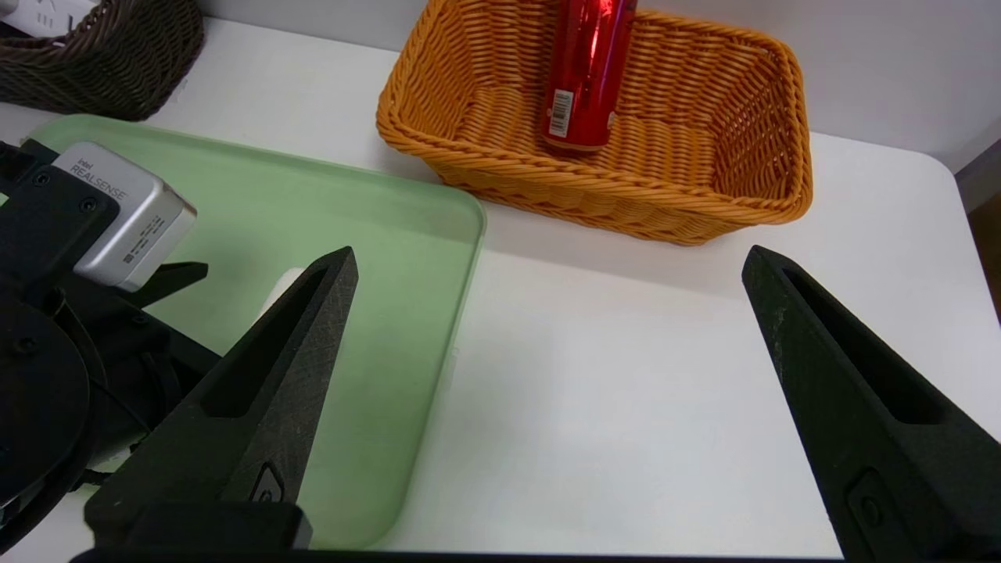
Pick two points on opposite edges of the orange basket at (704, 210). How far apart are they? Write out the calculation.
Physical size ~ 29.8 cm
Edges: (398, 59), (811, 163)
Size in the image = sqrt((811 - 398)**2 + (163 - 59)**2) = 426 px
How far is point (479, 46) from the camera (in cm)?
45.1
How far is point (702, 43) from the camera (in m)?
0.417
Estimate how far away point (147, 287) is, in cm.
28.2
